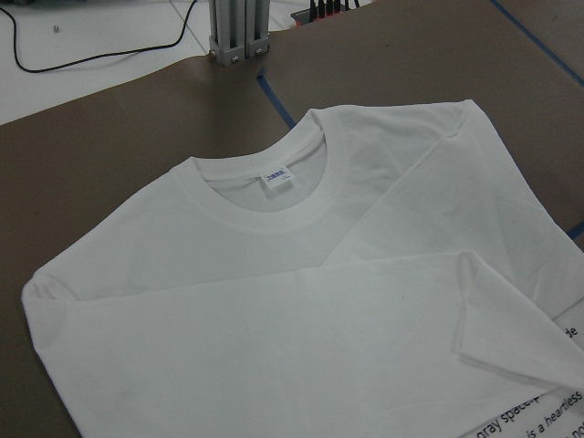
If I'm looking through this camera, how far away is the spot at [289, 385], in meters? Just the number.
0.357

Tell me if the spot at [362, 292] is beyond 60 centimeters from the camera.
nope

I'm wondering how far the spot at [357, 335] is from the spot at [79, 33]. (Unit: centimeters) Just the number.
62.2

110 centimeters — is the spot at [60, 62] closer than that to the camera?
yep

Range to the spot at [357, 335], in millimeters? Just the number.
382

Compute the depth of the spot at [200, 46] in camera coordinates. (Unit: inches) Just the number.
26.7

